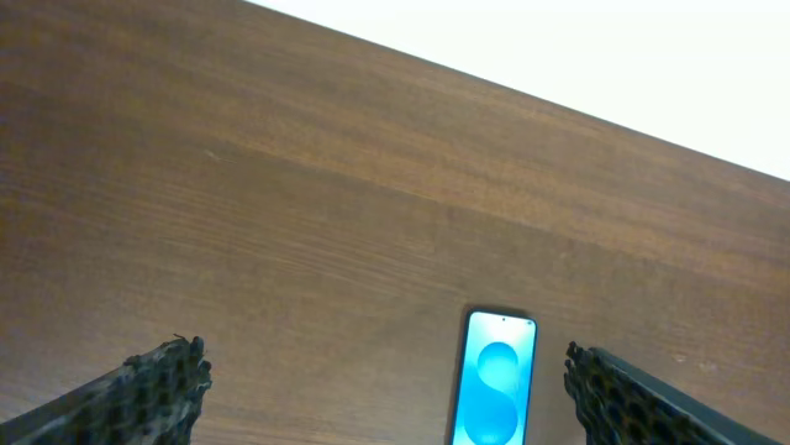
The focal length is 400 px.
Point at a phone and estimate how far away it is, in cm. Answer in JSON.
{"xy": [500, 334], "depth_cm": 41.0}
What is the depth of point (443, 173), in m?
0.43
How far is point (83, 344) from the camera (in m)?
0.35
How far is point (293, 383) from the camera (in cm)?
37.5
